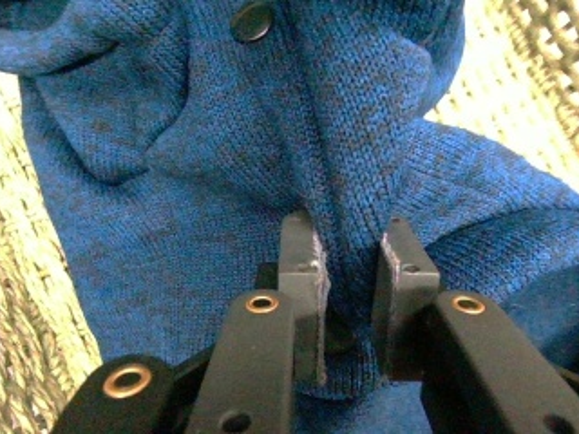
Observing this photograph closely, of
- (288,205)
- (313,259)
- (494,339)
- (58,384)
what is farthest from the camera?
(58,384)

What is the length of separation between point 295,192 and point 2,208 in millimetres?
140

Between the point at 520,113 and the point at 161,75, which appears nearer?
the point at 161,75

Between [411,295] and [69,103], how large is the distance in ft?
0.40

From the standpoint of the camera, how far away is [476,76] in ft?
0.60

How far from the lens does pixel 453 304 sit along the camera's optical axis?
0.07 meters

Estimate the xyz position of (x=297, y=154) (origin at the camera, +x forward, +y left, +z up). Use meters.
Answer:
(0.095, -0.002, 0.015)

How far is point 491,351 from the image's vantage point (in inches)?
2.32

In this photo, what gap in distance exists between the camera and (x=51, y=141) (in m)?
0.14

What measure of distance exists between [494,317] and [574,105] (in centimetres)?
16.2

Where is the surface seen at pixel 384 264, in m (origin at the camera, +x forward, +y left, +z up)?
(0.085, -0.021, -0.010)

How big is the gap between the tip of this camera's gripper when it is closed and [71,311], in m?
0.12

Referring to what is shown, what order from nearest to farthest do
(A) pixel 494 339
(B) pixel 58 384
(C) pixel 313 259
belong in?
(A) pixel 494 339 → (C) pixel 313 259 → (B) pixel 58 384

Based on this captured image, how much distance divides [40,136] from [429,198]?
0.13m

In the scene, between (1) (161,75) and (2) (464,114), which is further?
(2) (464,114)

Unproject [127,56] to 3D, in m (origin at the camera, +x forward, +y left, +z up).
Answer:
(0.120, 0.049, 0.048)

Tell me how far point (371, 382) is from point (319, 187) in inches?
1.91

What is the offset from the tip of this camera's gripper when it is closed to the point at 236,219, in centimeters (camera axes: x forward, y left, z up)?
(0.5, 3.0, 0.7)

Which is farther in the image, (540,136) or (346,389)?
(540,136)

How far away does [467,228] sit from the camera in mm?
97

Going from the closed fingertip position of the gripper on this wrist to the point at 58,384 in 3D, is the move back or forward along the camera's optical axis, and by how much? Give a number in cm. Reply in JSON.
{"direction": "forward", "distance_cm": 5.0}

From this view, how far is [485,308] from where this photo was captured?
0.231 feet

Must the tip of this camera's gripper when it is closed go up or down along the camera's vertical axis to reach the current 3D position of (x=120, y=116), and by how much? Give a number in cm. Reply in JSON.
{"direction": "up", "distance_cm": 4.0}

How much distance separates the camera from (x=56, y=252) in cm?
16.9

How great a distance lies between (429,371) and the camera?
0.246 feet

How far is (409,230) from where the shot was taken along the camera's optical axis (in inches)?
3.59

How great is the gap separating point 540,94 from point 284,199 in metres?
0.15
